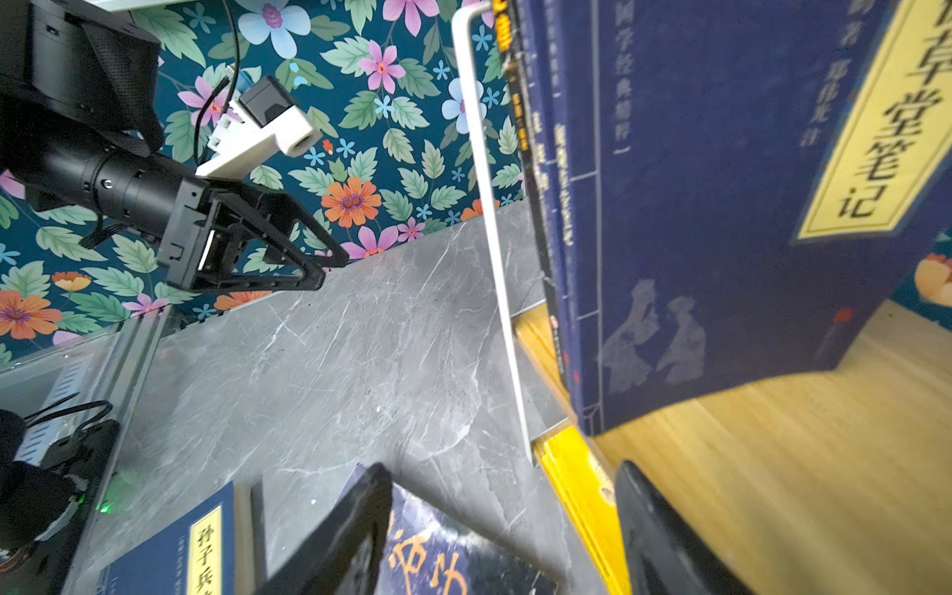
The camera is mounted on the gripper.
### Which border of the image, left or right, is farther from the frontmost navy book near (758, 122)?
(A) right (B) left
(B) left

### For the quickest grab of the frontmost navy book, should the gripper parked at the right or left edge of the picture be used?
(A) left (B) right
(B) right

